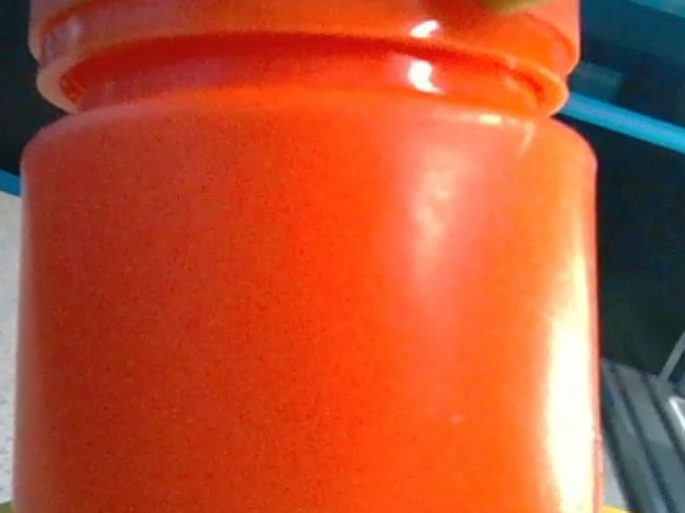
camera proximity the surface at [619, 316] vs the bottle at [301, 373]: The bottle at [301, 373].
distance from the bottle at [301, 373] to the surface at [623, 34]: 617 mm.
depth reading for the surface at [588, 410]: 63 mm.
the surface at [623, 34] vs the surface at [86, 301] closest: The surface at [86, 301].
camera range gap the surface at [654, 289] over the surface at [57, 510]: 614 mm.
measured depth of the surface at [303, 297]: 51 mm.
